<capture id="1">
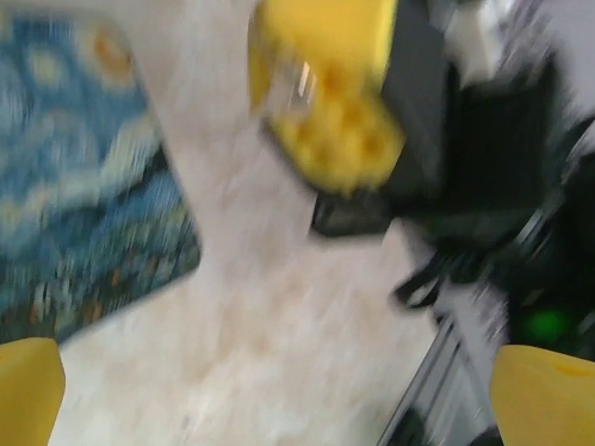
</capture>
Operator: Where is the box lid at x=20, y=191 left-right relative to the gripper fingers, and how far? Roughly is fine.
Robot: 93 mm left or so.
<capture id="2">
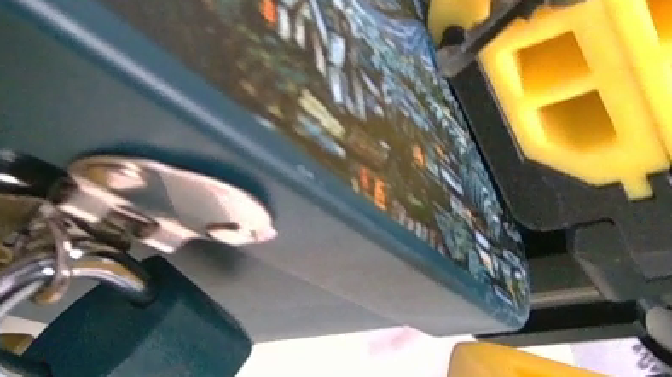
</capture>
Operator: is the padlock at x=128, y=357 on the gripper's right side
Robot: no
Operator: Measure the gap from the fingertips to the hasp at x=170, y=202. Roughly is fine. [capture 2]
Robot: I estimate 45 mm.
